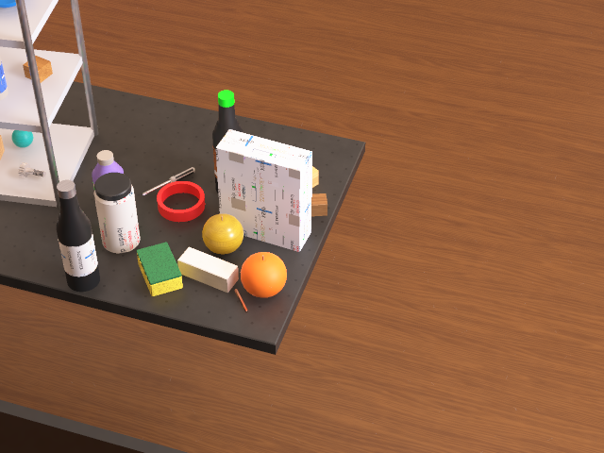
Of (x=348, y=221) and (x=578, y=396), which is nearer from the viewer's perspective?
(x=578, y=396)

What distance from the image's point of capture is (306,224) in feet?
6.874

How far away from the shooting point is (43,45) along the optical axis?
403.6 cm

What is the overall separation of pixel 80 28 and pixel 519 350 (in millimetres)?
1510

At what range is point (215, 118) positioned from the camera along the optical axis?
239.4 centimetres

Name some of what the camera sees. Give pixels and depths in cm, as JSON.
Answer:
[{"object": "ball", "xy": [22, 138], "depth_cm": 226.6}, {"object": "block", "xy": [208, 269], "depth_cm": 202.1}]

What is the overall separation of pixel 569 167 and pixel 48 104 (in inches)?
77.93

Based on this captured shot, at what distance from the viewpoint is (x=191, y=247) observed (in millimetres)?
2062

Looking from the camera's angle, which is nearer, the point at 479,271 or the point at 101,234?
the point at 101,234

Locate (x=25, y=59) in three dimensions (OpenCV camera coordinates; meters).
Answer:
(-0.543, -0.326, 2.200)

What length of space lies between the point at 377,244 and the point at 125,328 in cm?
78.2

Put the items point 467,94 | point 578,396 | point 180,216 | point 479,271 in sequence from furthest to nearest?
point 467,94, point 479,271, point 578,396, point 180,216

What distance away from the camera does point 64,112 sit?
2.405 metres

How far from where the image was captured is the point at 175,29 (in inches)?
161.95

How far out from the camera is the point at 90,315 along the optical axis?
310.9 cm

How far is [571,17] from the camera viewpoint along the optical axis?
418.4cm

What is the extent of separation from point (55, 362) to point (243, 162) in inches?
48.14

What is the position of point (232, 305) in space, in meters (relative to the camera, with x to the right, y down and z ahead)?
(-0.124, 0.141, 2.009)
